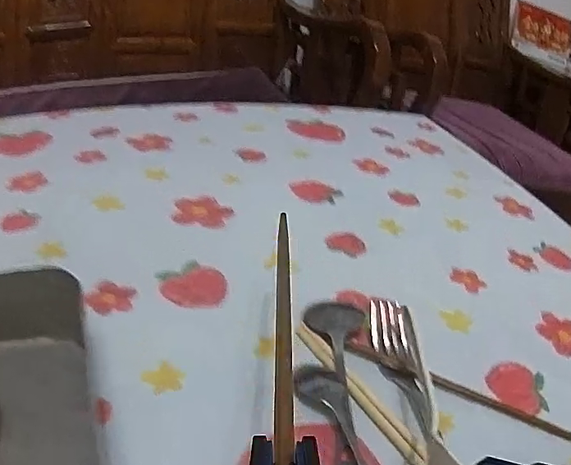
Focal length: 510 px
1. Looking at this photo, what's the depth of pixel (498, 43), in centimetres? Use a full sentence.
From the look of it, pixel (498, 43) is 155.9cm from the camera.
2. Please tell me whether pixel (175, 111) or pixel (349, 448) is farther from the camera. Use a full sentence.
Between pixel (175, 111) and pixel (349, 448), the more distant from the lens is pixel (175, 111).
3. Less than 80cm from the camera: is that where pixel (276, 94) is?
No
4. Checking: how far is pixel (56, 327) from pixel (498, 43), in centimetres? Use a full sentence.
In the real scene, pixel (56, 327) and pixel (498, 43) are separated by 170.8cm, point to point.
